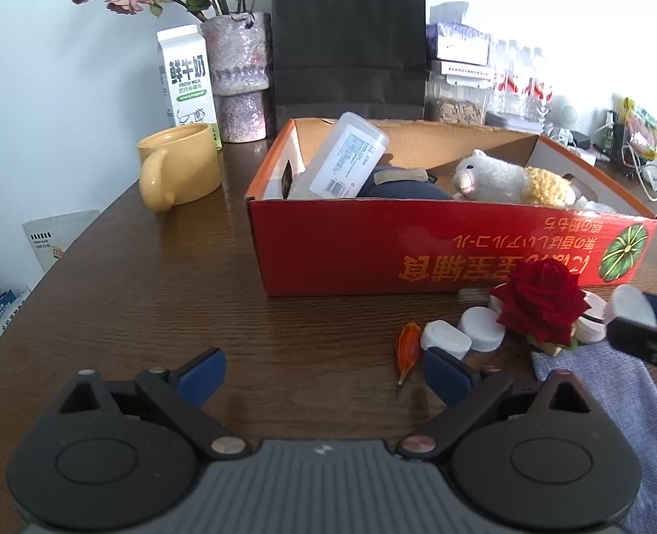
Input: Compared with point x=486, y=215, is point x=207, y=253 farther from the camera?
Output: Yep.
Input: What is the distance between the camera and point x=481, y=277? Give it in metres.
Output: 0.199 m.
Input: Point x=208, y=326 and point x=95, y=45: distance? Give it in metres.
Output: 0.773 m.
